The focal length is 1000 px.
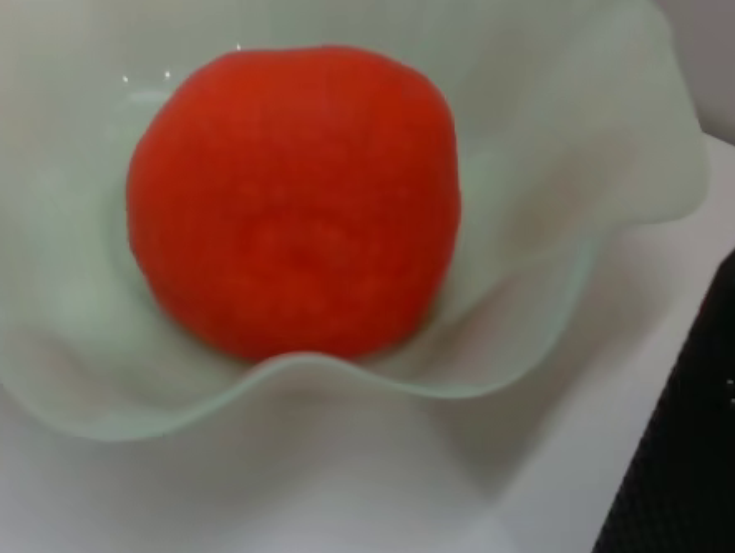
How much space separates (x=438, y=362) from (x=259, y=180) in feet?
0.217

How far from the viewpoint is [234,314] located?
0.234 metres

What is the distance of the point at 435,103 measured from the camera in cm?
24.1

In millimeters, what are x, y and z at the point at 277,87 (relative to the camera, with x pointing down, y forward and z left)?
(-42, 224, 20)

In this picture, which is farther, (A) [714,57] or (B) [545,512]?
(A) [714,57]

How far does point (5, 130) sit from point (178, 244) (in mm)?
87

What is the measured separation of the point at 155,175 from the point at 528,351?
94mm

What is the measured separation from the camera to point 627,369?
26.3 cm

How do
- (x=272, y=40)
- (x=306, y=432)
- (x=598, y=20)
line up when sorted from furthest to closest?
(x=272, y=40)
(x=598, y=20)
(x=306, y=432)

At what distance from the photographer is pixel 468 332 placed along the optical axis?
0.250m

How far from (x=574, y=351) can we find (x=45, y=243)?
0.146m

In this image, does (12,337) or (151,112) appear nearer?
(12,337)

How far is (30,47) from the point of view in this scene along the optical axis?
0.295m

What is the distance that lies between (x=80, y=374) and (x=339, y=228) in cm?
6.7

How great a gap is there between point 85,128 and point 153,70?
0.032 meters

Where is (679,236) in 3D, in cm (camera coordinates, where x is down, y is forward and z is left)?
(-1.1, 29.7, -9.0)

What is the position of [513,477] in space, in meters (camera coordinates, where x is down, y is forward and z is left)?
(0.048, 0.239, -0.035)

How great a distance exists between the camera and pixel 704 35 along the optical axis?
31.2 centimetres

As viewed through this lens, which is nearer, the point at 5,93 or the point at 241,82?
the point at 241,82

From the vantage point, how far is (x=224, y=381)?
0.251 meters

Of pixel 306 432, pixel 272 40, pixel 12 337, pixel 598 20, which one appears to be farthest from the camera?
pixel 272 40

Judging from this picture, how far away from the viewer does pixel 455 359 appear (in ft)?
0.791

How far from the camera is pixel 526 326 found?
0.210 metres
